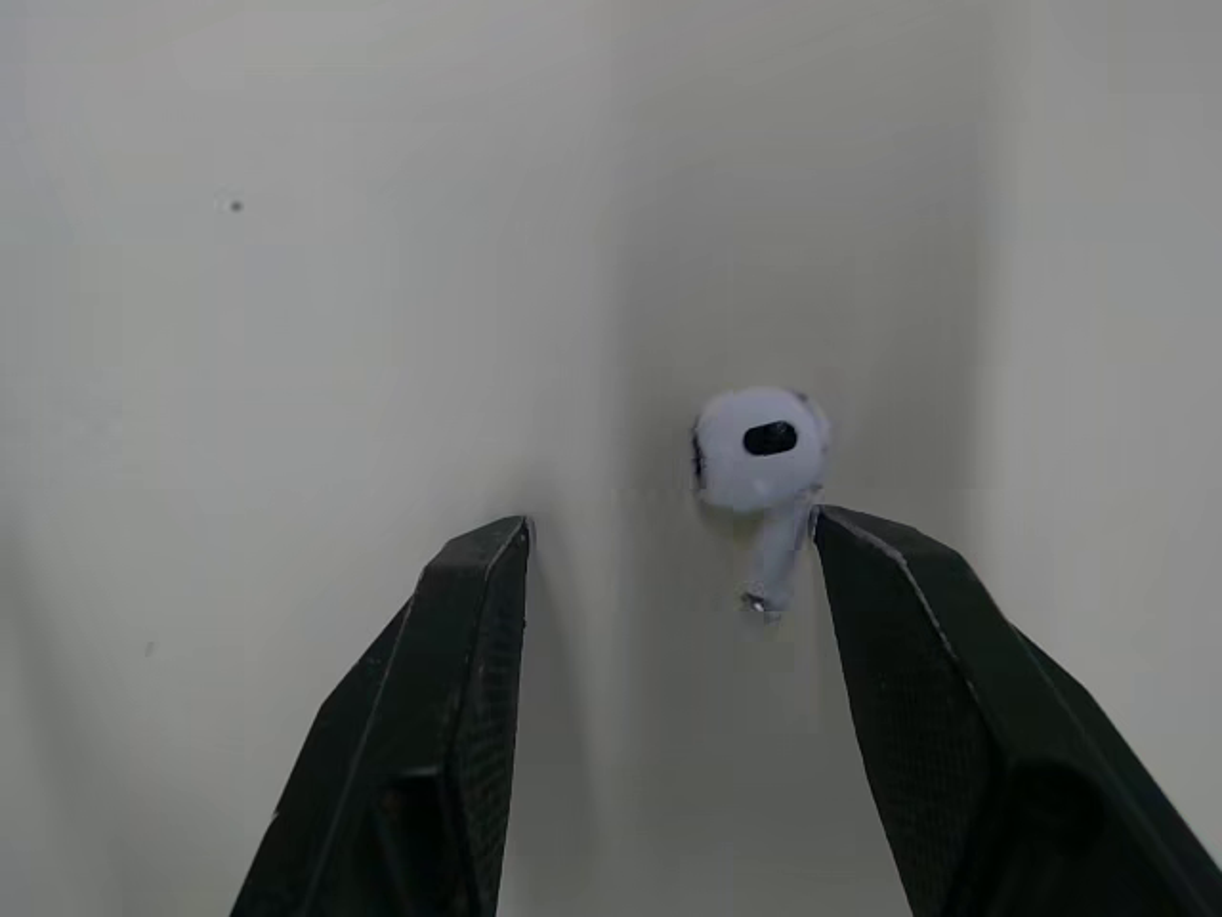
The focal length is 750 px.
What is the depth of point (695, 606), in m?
0.107
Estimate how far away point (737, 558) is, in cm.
10.5
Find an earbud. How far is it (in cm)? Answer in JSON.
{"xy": [760, 440], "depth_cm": 9.8}
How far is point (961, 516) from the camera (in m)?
0.106
